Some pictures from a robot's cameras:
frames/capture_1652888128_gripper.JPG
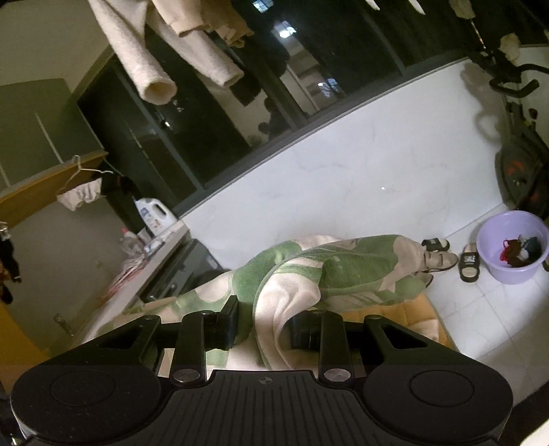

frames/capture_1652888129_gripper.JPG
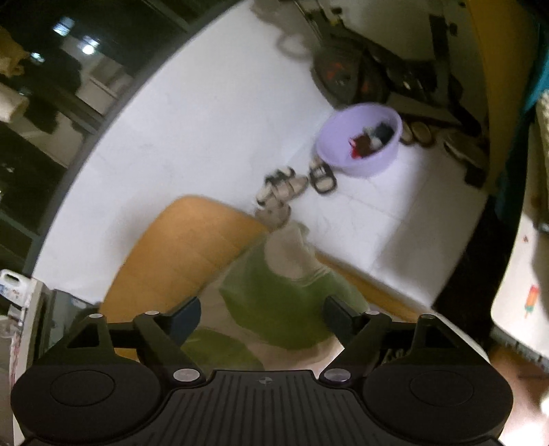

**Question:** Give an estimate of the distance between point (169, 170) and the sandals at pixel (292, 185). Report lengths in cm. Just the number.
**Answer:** 60.3

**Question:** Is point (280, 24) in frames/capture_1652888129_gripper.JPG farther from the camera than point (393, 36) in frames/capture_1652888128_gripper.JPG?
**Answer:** Yes

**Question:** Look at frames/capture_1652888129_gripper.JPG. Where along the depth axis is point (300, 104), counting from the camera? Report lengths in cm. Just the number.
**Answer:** 129.9

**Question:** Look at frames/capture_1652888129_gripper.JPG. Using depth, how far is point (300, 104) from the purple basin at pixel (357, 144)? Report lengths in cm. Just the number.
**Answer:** 40.6

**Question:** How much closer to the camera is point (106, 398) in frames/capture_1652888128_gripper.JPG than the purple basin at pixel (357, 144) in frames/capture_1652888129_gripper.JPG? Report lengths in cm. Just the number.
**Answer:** 113.5

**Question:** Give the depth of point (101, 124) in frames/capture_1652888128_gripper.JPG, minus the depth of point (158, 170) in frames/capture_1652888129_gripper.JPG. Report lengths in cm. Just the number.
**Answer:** 34.4

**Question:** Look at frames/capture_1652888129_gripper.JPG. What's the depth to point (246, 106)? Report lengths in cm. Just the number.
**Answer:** 115.6

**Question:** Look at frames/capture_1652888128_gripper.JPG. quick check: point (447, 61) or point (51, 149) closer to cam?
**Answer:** point (447, 61)

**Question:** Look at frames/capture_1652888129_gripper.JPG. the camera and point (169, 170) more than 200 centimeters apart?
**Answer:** No

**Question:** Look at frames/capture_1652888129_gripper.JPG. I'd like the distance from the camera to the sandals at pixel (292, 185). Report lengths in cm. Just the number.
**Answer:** 126.8

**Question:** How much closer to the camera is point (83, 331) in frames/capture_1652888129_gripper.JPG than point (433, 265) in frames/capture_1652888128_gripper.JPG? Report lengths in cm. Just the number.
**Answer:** 108.6

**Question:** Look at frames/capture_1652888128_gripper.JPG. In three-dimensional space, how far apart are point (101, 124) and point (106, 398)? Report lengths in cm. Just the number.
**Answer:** 196.3

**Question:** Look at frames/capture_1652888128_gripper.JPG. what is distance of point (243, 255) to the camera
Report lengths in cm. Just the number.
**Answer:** 149.5

